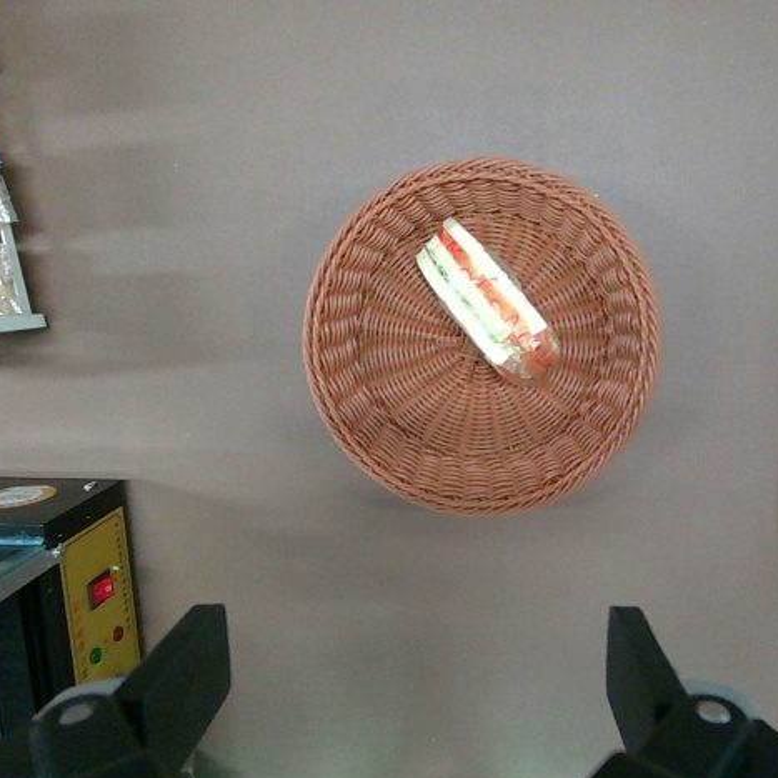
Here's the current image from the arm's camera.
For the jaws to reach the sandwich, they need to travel 3 cm right, 8 cm up and 32 cm forward.
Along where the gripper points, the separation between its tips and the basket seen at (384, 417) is 42 cm.
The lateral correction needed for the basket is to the left.
